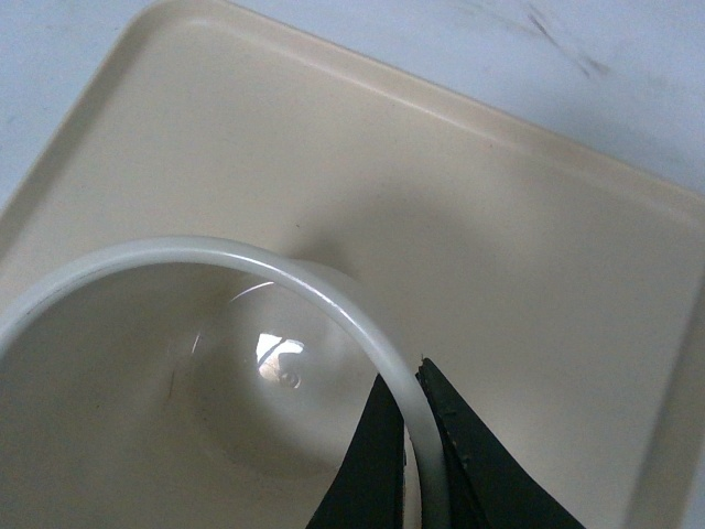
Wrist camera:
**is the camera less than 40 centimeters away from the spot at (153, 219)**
Yep

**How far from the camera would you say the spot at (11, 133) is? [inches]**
Roughly 8.3 inches from the viewpoint.

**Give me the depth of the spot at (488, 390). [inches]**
It's about 7.0 inches away.

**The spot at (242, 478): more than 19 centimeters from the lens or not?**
Nope

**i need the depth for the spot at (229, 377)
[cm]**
16.0 centimeters or so.

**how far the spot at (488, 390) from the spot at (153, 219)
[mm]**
My estimate is 164 millimeters.

